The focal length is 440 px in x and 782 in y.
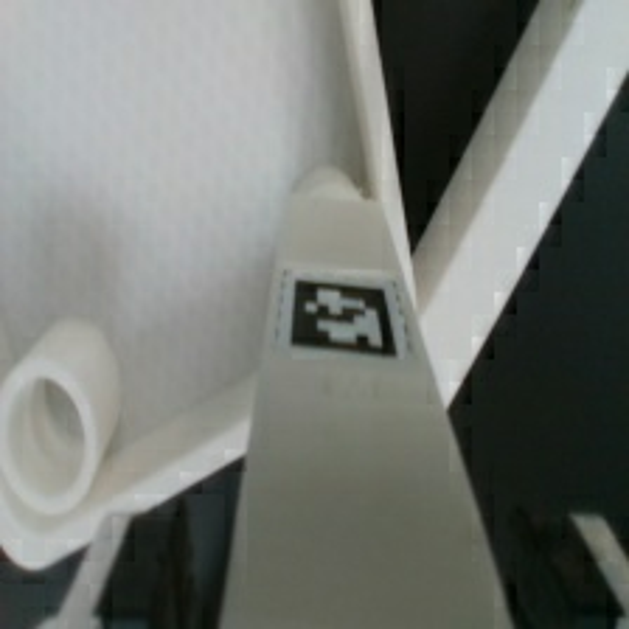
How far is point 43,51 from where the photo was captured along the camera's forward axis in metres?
0.16

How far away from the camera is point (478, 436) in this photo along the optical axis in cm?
19.4

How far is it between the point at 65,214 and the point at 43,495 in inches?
2.26

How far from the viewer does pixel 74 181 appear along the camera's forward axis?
16.4 centimetres

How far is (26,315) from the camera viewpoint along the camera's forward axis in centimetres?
17.0

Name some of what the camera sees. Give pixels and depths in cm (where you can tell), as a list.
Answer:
- round corner socket (57, 422): 17.7 cm
- upright leg (343, 464)
- tabletop (169, 197): 16.6 cm

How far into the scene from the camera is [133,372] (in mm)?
177

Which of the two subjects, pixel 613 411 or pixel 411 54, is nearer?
pixel 411 54

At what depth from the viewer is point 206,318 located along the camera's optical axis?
0.17 m

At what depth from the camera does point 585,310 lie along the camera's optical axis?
0.19m

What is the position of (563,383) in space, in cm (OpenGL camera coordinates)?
(10.5, -1.8, -19.2)

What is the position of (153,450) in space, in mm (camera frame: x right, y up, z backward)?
(-64, -30, -171)

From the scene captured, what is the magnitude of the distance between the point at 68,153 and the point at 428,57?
133mm

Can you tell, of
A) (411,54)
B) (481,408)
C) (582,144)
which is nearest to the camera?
(582,144)

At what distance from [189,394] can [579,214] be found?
0.16 metres

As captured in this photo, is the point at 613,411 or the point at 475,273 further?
the point at 613,411

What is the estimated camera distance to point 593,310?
188 millimetres

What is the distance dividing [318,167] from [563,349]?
114mm
